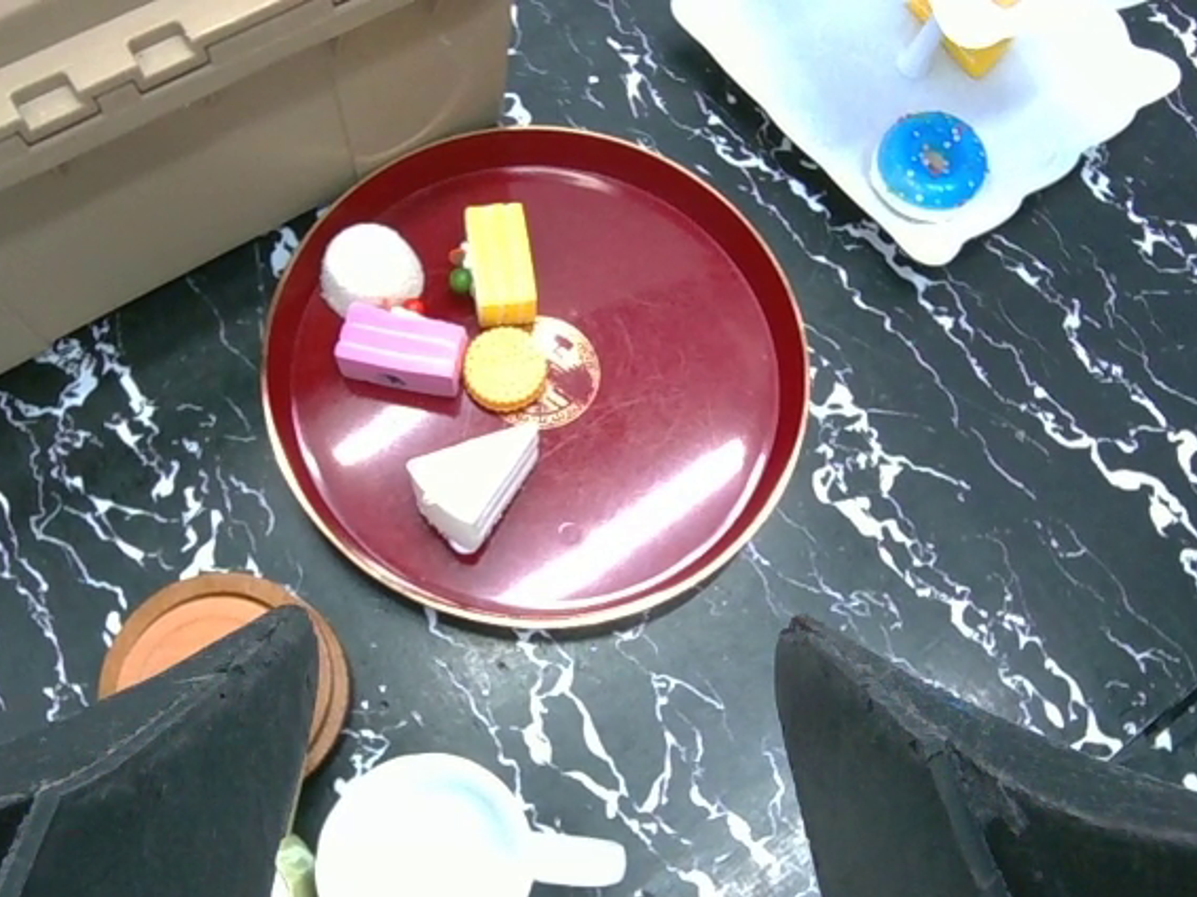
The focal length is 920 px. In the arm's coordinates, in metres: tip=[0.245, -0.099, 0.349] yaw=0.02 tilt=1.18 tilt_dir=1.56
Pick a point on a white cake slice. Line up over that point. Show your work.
White cake slice: at (470, 477)
Where the gripper would land: (502, 746)
Offset right in the picture ≈ -0.019 m
Offset up in the picture ≈ 0.128 m
Picture right, in the arm's axes = (cos(yaw), sin(yaw)) = (cos(0.02), sin(0.02)) = (1.000, 0.020)
Picture up, in the arm's axes = (-sin(yaw), cos(yaw)) = (-0.020, 1.000)
Move = offset right * picture right + offset up * picture up = -0.019 * (1.000, 0.020) + 0.128 * (-0.020, 1.000) = (-0.022, 0.128) m
Target = tip + move = (0.245, -0.099) + (-0.022, 0.128) = (0.223, 0.029) m
Distance to move = sqrt((-0.022)^2 + 0.128^2) = 0.130 m
Lined up before the move (within 0.02 m)? 0.130 >= 0.02, so no
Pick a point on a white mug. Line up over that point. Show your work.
White mug: at (432, 851)
Where the gripper would land: (502, 746)
Offset right in the picture ≈ -0.029 m
Offset up in the picture ≈ -0.047 m
Picture right, in the arm's axes = (cos(yaw), sin(yaw)) = (cos(0.02), sin(0.02)) = (1.000, 0.020)
Picture up, in the arm's axes = (-sin(yaw), cos(yaw)) = (-0.020, 1.000)
Move = offset right * picture right + offset up * picture up = -0.029 * (1.000, 0.020) + (-0.047) * (-0.020, 1.000) = (-0.028, -0.048) m
Target = tip + move = (0.245, -0.099) + (-0.028, -0.048) = (0.217, -0.147) m
Distance to move = sqrt((-0.028)^2 + (-0.048)^2) = 0.056 m
Lined up before the move (within 0.02 m)? 0.056 >= 0.02, so no
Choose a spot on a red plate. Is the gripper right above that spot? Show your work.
Red plate: at (669, 411)
Where the gripper would land: (502, 746)
Offset right in the picture ≈ 0.092 m
Offset up in the picture ≈ 0.185 m
Picture right, in the arm's axes = (cos(yaw), sin(yaw)) = (cos(0.02), sin(0.02)) = (1.000, 0.020)
Picture up, in the arm's axes = (-sin(yaw), cos(yaw)) = (-0.020, 1.000)
Move = offset right * picture right + offset up * picture up = 0.092 * (1.000, 0.020) + 0.185 * (-0.020, 1.000) = (0.088, 0.187) m
Target = tip + move = (0.245, -0.099) + (0.088, 0.187) = (0.333, 0.088) m
Distance to move = sqrt(0.088^2 + 0.187^2) = 0.207 m
Lined up (within 0.02 m)? 0.207 >= 0.02, so no
